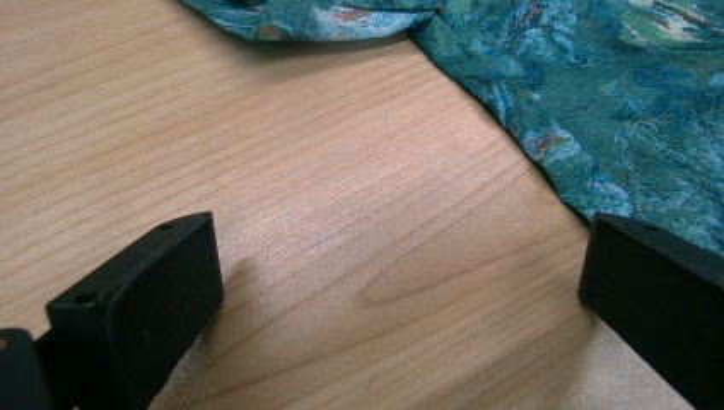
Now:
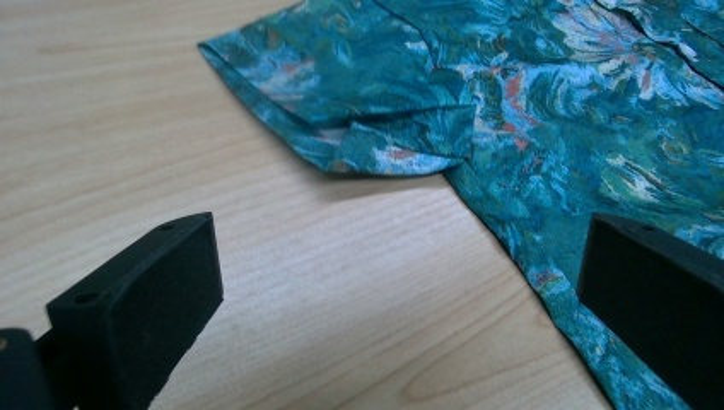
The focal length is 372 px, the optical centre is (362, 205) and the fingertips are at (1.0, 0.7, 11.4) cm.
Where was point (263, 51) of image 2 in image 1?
out of view
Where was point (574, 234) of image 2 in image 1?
[585, 87]
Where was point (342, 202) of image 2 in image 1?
[284, 83]
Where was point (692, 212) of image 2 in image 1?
out of view
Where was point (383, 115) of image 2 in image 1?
out of view
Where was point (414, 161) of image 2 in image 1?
[369, 21]
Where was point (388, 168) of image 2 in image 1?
[335, 31]
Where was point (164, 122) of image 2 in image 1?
[64, 16]
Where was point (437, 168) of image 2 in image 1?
[401, 26]
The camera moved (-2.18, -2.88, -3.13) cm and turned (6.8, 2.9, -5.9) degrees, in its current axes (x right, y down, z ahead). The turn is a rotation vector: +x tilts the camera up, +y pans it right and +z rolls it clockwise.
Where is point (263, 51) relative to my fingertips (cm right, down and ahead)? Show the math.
Same point in image 1: out of view, so can't triangulate
Depth ≈ 21.2 cm
Right of the camera = (x - centre x) · depth / focal length = (263 - 362) · 21.2 / 372 = -5.6 cm
Down from the camera = (y - centre y) · depth / focal length = (51 - 205) · 21.2 / 372 = -8.8 cm
Offset = (right, down, depth) - fingertips = (-5.6, -8.8, 21.2) - (1.0, 0.7, 11.4) = (-6.6, -9.5, 9.8) cm
Between the fingers? no
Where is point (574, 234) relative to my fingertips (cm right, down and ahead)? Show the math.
Same point in image 1: (585, 87)
Lens distortion: small
With the camera's turn undone = (585, 87) rotated by (-6.8, -2.9, 5.9) degrees = (563, 158)
Disparity in y = 158 - 234 = -76 px
Pixels from centre = 158 - 205 = -47 px
Depth = (focal length · move down - pixels from centre · move ahead) / disparity = (372 · (-2.88) - (-47) · (-3.13)) / (-76) = (-1071.36 - 147.11) / (-76) = -1218.47 / (-76) = 16.0 cm
Right of the camera = (x - centre x) · depth / focal length = (574 - 362) · 16.0 / 372 = 9.1 cm
Down from the camera = (y - centre y) · depth / focal length = (234 - 205) · 16.0 / 372 = 1.2 cm
Offset = (right, down, depth) - fingertips = (9.1, 1.2, 16.0) - (1.0, 0.7, 11.4) = (8.1, 0.5, 4.6) cm
Between the fingers? no
